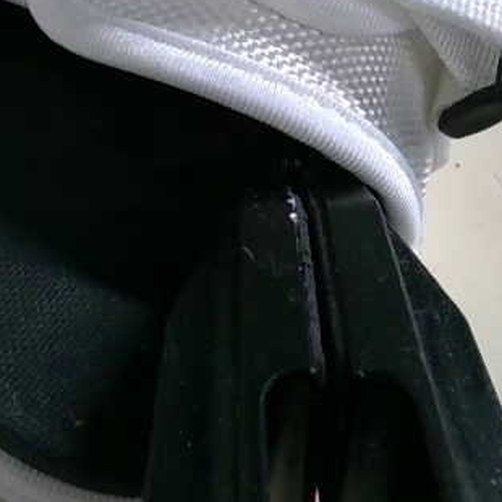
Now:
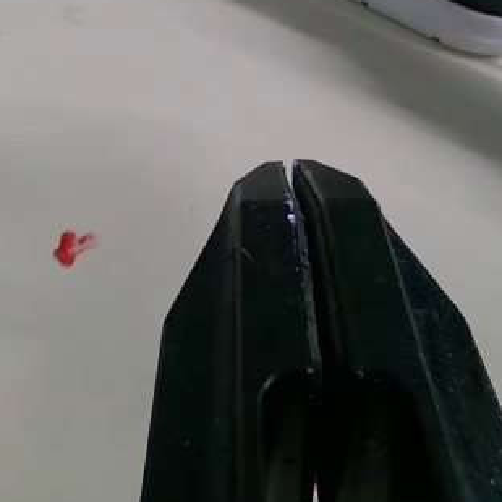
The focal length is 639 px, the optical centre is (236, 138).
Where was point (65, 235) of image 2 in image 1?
out of view
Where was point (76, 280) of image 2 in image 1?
out of view
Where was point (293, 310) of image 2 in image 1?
on the gripper
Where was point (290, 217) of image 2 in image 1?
on the gripper
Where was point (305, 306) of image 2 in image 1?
on the gripper
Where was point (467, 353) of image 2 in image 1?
on the gripper
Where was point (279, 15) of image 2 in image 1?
out of view
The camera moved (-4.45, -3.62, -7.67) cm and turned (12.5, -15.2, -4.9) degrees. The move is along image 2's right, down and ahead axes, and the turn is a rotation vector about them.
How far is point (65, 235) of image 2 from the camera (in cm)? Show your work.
Match in image 1: out of view, so can't triangulate
Depth by eye ≈ 19.2 cm
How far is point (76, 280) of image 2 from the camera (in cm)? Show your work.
Match in image 1: out of view, so can't triangulate
Depth by eye ≈ 18.0 cm
